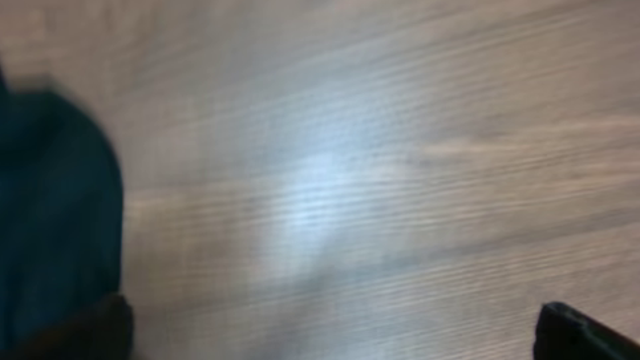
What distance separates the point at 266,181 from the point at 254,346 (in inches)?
4.07

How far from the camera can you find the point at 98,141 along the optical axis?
262mm

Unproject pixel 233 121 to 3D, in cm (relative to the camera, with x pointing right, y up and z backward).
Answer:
(-5.7, 3.8, -28.3)

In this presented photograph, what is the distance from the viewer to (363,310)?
0.285 meters

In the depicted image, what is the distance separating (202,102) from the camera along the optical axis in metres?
0.281

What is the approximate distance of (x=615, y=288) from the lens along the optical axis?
0.310 m

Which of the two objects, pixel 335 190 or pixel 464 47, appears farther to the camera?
pixel 464 47

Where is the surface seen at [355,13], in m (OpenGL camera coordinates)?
(0.025, 0.117, -0.300)

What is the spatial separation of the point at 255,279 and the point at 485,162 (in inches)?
7.00

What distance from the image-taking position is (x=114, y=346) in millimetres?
92

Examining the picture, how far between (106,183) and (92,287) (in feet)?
0.201

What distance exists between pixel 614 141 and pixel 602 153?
1.5 centimetres

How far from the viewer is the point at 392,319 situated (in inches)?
11.30

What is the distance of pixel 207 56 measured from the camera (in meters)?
0.284

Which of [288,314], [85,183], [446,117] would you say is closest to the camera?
[85,183]

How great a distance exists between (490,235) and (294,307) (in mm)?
144

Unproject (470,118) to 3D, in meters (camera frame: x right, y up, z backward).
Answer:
(0.108, 0.044, -0.305)

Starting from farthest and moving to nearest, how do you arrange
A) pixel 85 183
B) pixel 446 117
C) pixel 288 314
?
pixel 446 117, pixel 288 314, pixel 85 183

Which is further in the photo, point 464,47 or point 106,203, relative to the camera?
point 464,47

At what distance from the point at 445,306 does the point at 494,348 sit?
0.046 m

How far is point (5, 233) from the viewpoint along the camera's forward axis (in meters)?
0.251

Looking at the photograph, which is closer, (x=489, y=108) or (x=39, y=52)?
(x=39, y=52)

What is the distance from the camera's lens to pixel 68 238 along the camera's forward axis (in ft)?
0.837
